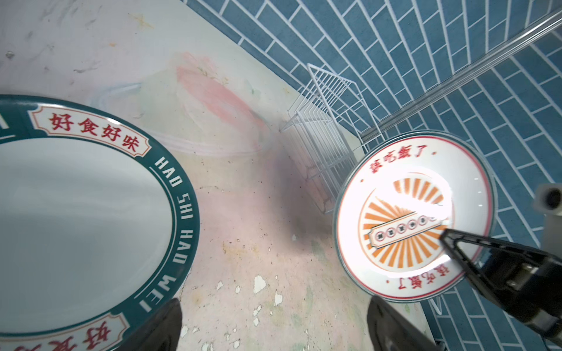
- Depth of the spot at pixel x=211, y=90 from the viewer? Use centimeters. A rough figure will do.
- roughly 32 cm
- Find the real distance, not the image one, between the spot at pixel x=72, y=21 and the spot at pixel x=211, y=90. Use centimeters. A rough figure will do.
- roughly 16 cm
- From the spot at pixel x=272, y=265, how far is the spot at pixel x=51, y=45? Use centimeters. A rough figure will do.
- roughly 32 cm
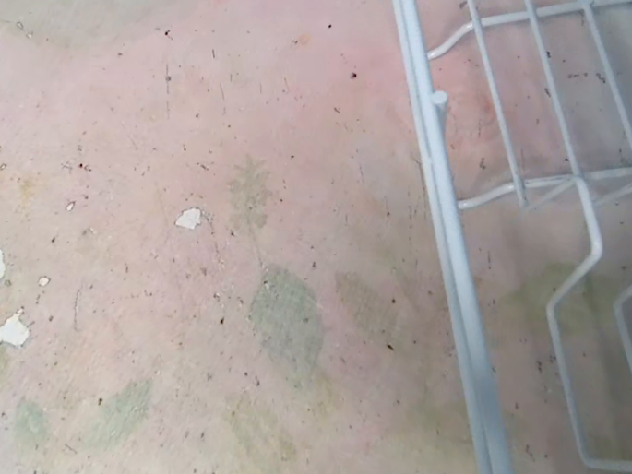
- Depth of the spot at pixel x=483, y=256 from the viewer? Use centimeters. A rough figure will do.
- roughly 29 cm
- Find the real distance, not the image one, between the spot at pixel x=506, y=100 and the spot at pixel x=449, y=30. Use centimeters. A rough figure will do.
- roughly 4 cm
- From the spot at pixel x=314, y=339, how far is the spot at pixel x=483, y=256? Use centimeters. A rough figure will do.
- roughly 8 cm
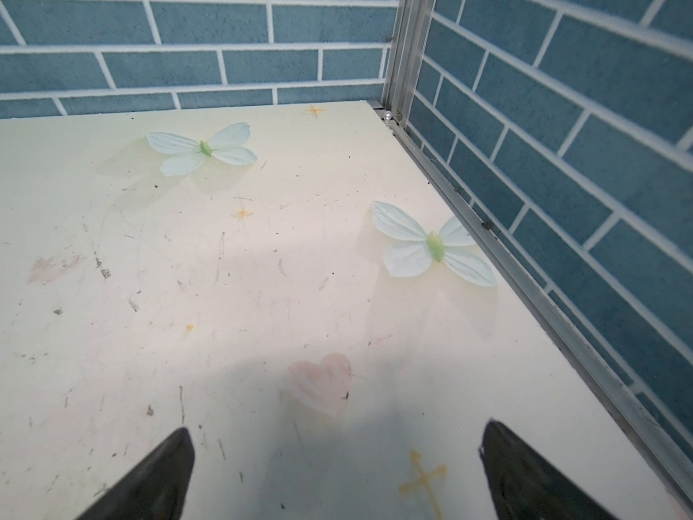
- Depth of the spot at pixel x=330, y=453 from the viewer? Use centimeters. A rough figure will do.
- roughly 14 cm
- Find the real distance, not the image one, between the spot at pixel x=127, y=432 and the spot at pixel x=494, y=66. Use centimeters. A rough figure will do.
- roughly 40 cm
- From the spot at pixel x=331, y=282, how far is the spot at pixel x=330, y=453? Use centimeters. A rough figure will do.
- roughly 10 cm
